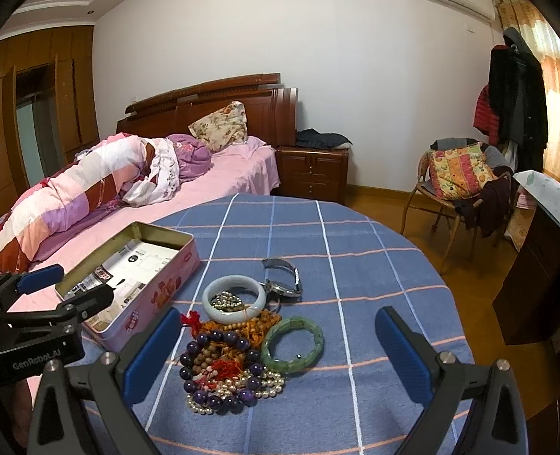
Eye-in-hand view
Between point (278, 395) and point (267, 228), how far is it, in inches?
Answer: 11.4 inches
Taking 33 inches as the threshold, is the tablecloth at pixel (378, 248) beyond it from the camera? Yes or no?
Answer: No
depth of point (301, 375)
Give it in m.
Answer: 0.190 meters
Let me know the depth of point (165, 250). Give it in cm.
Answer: 35.7 centimeters
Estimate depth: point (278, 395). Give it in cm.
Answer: 17.2 centimeters
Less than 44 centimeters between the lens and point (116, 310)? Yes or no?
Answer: Yes
